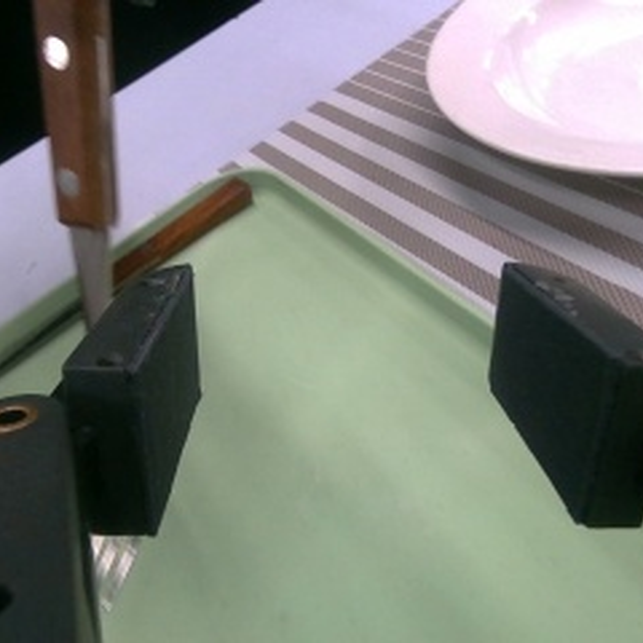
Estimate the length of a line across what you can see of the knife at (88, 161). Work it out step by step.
Physical size ≈ 1.4 cm
Edge pixels: (53, 164), (114, 159)
Size in pixels = sqrt((114 - 53)^2 + (164 - 159)^2) = 61 px
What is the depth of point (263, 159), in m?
0.340
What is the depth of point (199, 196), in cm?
31.4
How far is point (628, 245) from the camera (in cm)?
22.4
